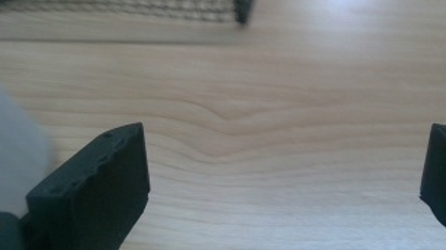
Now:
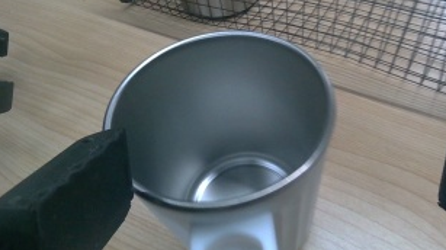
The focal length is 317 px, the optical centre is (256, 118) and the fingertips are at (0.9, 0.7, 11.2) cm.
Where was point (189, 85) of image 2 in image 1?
out of view
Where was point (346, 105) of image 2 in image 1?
[119, 56]
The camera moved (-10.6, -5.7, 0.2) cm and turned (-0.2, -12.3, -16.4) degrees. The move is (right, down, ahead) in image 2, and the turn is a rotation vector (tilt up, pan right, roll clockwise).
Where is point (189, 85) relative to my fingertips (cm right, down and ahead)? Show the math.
Match in image 1: out of view, so can't triangulate
Depth by eye ≈ 15.5 cm
Right of the camera = (x − centre x) × depth / focal length = (189 − 256) × 15.5 / 317 = -3.3 cm
Down from the camera = (y − centre y) × depth / focal length = (85 − 118) × 15.5 / 317 = -1.6 cm
From the fingertips = (right, down, depth) − fingertips = (-3.3, -1.6, 15.5) − (0.9, 0.7, 11.2) = (-4.2, -2.3, 4.3) cm
Between the fingers? no
